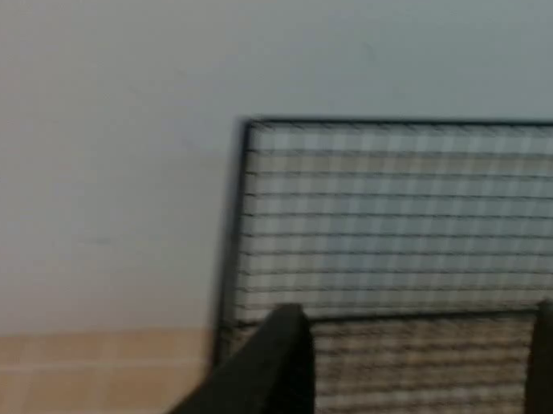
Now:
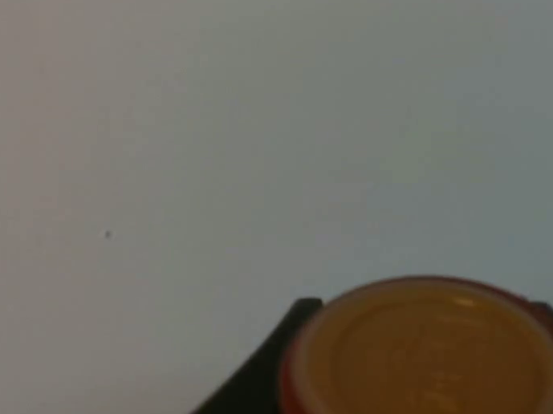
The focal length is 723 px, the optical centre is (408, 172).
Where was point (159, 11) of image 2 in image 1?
out of view
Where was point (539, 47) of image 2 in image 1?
out of view
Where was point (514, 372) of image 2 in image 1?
on the gripper
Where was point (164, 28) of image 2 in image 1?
out of view
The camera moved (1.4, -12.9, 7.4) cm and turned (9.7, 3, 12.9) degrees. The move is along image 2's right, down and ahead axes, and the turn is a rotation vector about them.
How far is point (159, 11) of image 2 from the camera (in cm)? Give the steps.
Same point in image 1: out of view, so can't triangulate
Depth ~ 25.4 cm
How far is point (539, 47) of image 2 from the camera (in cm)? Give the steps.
Same point in image 1: out of view, so can't triangulate
Depth ~ 29.7 cm
